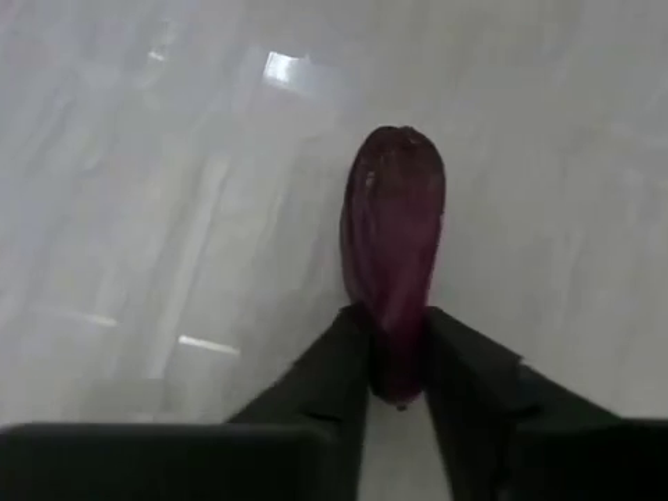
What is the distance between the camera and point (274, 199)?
111 millimetres

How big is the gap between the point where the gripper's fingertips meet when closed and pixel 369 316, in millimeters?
21

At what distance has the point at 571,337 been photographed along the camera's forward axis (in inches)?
4.34

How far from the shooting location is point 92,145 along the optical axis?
0.110m

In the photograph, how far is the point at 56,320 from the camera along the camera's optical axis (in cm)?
10.1

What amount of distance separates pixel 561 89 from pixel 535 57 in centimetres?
1.2

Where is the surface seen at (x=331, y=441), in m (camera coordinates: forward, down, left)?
(0.045, 0.019, 0.000)

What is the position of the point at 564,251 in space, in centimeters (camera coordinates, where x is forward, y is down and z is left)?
(11.5, 0.0, -6.0)

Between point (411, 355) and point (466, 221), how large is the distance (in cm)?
4.2

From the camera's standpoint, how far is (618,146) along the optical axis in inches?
4.80

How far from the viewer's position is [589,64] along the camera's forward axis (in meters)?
0.126

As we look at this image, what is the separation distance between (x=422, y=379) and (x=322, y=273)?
3.4cm

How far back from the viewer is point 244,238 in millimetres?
108

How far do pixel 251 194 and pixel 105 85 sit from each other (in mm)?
46

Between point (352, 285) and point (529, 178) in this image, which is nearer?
point (352, 285)

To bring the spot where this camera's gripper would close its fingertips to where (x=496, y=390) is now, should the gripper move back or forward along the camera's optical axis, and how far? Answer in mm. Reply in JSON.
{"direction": "back", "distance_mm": 45}

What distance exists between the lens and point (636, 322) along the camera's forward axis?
0.369 feet

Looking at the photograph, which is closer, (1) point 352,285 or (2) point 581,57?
(1) point 352,285

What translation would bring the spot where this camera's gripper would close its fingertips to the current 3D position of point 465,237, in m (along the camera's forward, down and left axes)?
(0.004, -0.024, -0.020)

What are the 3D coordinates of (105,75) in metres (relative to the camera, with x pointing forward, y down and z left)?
(0.114, -0.043, 0.057)

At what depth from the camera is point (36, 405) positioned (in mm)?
97

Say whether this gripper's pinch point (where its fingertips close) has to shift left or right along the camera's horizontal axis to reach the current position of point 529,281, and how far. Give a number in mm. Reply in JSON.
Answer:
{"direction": "right", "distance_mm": 36}

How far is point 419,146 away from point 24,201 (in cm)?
9.1

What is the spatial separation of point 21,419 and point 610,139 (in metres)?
0.160
